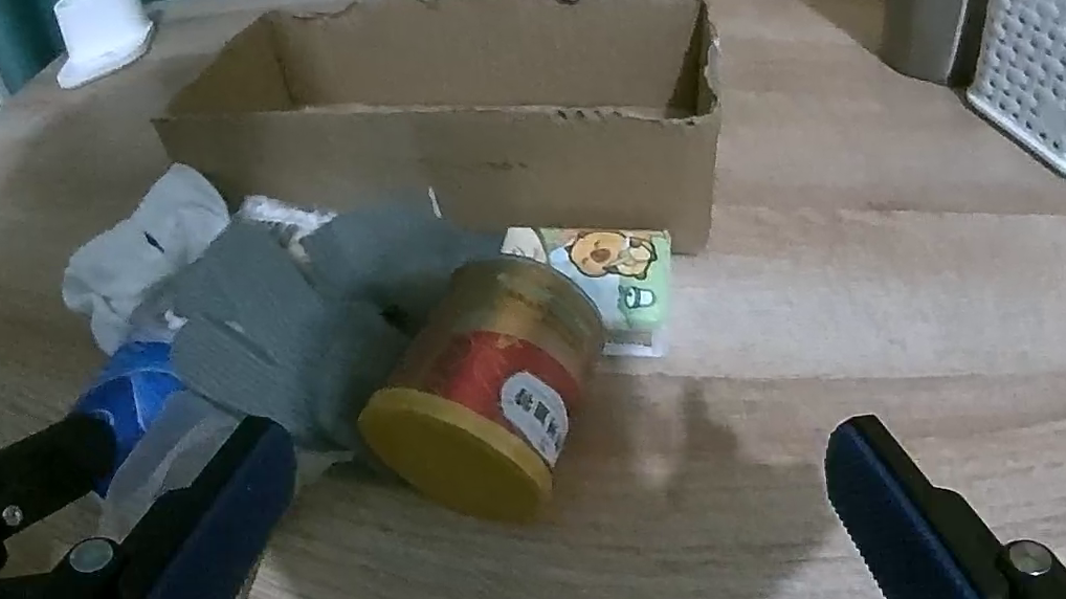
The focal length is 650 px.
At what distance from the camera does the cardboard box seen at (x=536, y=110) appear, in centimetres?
Maybe 21.5 centimetres.

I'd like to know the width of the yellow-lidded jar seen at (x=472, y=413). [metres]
0.049 metres

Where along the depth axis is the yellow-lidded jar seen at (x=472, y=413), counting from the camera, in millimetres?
Roughly 154 millimetres from the viewpoint.

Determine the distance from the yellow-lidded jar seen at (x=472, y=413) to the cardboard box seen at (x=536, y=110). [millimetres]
Roughly 106 millimetres.

